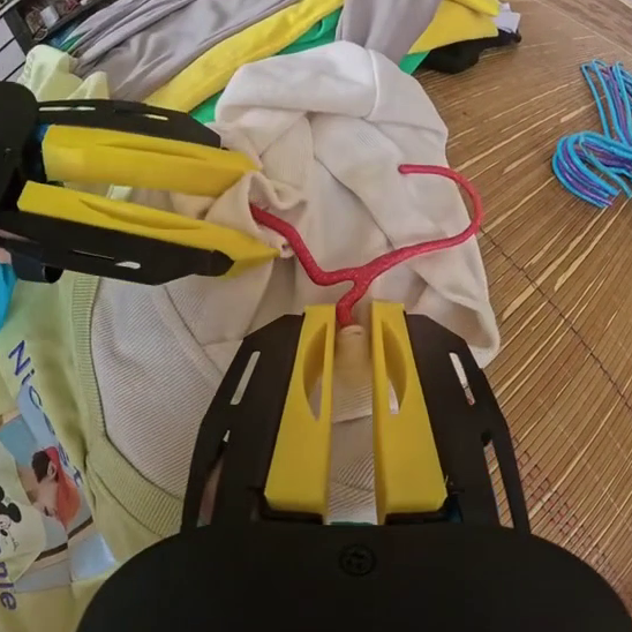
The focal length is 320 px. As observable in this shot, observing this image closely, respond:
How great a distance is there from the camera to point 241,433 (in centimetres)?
7.4

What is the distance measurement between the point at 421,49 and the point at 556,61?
311 millimetres

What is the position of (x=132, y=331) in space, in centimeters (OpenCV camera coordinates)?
(-12.1, 1.0, 19.6)

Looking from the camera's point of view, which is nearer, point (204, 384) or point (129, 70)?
point (204, 384)

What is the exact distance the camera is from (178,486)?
17.0 cm

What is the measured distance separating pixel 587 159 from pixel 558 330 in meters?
0.18

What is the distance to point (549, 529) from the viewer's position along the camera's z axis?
0.15 meters

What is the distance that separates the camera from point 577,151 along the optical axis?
0.22 metres

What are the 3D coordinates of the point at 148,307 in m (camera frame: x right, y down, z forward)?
(-0.109, -0.005, 0.197)

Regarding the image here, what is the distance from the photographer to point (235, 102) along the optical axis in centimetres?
18.3

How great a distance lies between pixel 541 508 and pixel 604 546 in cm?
8.0

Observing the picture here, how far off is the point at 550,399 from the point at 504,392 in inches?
1.54

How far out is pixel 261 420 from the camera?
0.253 feet

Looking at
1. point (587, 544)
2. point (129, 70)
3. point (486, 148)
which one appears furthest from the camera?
point (129, 70)

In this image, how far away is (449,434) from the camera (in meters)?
0.07

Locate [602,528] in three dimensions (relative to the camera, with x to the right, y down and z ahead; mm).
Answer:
(207, 164, 146)

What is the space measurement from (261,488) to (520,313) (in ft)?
0.73

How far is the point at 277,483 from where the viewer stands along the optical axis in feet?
0.21

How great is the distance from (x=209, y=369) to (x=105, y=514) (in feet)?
0.44

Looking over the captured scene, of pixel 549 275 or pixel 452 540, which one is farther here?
pixel 549 275

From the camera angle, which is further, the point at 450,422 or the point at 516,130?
the point at 516,130

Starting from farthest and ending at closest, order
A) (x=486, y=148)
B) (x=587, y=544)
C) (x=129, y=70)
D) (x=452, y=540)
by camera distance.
1. (x=129, y=70)
2. (x=486, y=148)
3. (x=587, y=544)
4. (x=452, y=540)

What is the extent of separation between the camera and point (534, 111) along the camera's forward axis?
28.4 centimetres
